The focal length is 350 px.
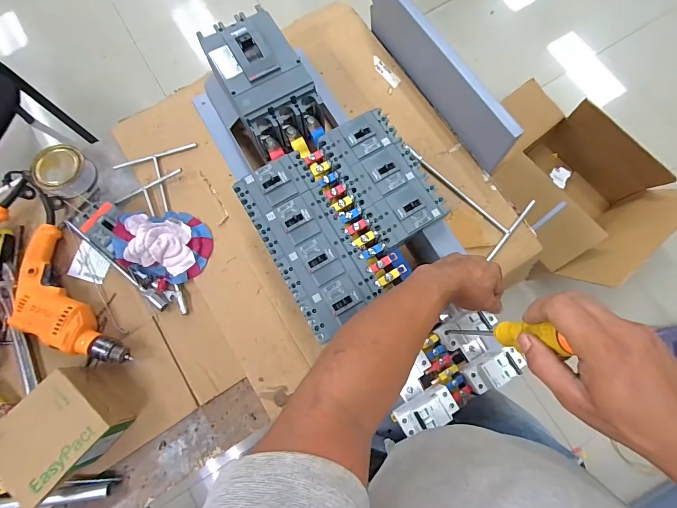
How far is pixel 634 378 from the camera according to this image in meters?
0.242

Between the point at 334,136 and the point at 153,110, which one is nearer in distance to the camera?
the point at 334,136

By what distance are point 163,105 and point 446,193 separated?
65.1cm

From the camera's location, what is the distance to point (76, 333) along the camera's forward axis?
0.645m

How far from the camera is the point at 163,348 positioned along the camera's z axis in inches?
26.25

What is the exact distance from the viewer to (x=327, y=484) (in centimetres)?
22.3

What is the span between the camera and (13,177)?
804mm

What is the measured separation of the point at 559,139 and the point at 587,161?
13.1cm

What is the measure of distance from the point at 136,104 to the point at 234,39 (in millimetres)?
1149

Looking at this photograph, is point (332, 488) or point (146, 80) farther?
point (146, 80)

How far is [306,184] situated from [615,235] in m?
1.025

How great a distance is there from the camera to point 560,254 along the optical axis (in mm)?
1159

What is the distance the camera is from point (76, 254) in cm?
72.1

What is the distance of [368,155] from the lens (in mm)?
588

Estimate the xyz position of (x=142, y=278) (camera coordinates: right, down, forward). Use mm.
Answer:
(-388, 48, 695)

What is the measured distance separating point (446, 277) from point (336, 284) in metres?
0.170

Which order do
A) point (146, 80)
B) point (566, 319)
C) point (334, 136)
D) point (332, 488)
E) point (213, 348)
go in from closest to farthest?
point (332, 488)
point (566, 319)
point (334, 136)
point (213, 348)
point (146, 80)

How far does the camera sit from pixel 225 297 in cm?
69.9

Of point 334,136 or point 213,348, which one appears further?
point 213,348

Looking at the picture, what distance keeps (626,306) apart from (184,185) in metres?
1.705

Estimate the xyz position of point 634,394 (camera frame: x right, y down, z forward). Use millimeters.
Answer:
(205, 97, 243)

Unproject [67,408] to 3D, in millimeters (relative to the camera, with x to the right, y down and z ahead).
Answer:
(-459, 261, 595)

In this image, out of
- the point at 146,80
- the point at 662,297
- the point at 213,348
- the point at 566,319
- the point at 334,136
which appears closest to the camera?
the point at 566,319
